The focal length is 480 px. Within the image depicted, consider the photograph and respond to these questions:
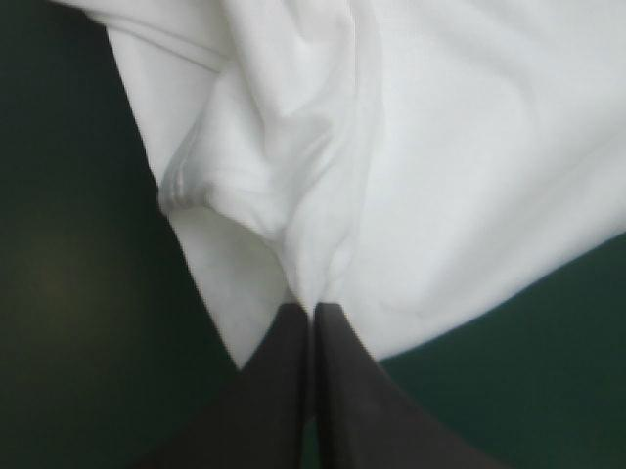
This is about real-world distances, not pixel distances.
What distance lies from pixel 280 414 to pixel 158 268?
0.16m

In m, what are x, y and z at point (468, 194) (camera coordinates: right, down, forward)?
(0.066, -0.007, 0.202)

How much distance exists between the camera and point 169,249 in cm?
21.4

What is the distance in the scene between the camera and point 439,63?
20.5cm

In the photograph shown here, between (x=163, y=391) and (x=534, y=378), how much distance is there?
17.7 cm

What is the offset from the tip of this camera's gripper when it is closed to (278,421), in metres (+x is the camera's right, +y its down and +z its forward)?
(-0.006, -0.001, -0.051)

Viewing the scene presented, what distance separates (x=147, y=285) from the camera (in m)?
0.21

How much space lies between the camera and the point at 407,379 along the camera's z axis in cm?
23.1

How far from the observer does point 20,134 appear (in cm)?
20.2

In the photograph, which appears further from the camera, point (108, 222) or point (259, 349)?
point (108, 222)

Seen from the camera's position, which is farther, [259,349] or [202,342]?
[202,342]

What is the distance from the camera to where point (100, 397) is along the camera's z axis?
0.718 feet

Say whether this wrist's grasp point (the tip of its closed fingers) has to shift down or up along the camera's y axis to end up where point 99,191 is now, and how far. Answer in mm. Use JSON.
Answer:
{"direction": "up", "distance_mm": 39}

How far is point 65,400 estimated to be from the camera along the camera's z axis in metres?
0.22

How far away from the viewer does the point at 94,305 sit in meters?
0.21

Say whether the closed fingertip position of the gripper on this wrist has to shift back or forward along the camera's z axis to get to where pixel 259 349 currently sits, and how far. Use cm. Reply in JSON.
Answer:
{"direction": "back", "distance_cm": 2.8}

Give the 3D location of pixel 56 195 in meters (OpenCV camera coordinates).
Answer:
(-0.107, -0.006, 0.207)

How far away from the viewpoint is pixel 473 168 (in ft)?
0.67

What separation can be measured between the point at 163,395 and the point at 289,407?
0.552ft

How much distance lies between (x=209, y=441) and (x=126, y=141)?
0.551 ft

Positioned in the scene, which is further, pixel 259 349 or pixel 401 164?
pixel 401 164

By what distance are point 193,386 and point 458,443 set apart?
7.11 inches

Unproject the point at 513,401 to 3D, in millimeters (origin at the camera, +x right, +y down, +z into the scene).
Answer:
(100, 93, 239)

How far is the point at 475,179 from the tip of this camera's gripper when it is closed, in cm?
11.6
